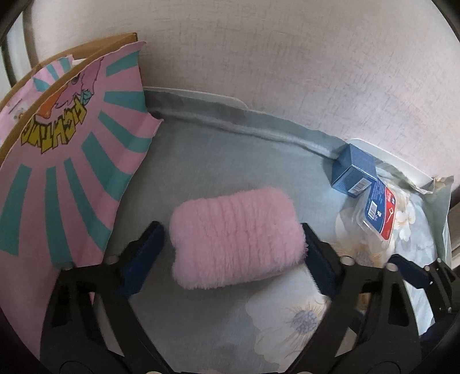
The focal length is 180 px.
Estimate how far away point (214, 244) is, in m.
0.09
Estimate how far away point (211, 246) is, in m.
0.09
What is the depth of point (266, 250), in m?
0.09
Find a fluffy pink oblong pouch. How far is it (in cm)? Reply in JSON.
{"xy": [246, 235], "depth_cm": 9.3}
